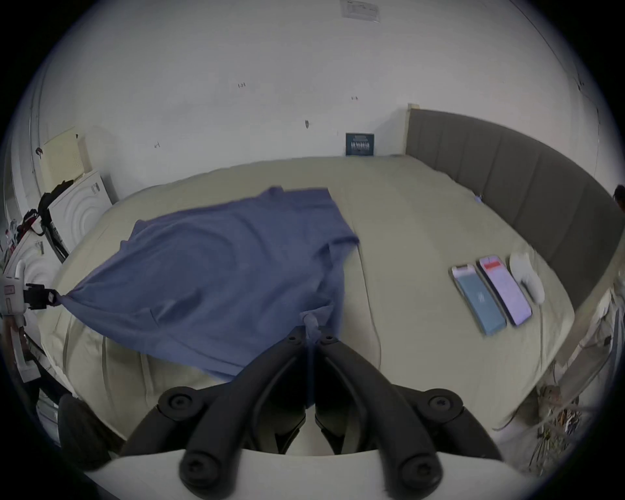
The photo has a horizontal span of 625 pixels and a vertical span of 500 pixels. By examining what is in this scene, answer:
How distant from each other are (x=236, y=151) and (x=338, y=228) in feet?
3.02

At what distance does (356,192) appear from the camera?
19.63 inches

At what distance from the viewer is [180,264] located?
11.38 inches

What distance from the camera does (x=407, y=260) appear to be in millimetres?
301

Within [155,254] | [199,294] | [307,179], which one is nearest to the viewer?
[199,294]

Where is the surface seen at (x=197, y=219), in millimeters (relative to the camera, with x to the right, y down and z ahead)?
(-275, -74, 383)

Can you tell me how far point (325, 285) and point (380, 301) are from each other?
0.274ft

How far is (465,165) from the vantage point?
47.7 centimetres

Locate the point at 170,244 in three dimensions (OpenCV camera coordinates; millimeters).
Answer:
(-312, -13, 328)

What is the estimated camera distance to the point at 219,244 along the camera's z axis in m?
0.33

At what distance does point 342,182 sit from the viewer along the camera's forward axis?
563 mm

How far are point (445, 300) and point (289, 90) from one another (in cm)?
110.4

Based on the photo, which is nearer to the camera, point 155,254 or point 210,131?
point 155,254

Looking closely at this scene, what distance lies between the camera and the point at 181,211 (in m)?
0.45

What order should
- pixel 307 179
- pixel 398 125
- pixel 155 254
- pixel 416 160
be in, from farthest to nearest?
pixel 398 125, pixel 416 160, pixel 307 179, pixel 155 254

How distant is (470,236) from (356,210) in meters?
0.29

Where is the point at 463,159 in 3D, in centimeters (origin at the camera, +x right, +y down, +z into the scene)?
(56.0, -33.6, 47.8)

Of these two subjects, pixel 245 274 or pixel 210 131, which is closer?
pixel 245 274

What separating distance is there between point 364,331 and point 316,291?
0.08 m

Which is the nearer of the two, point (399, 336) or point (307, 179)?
point (399, 336)

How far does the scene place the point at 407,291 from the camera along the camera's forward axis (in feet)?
0.84

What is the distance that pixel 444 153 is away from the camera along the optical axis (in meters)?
0.58

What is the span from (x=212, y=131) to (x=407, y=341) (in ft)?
4.05
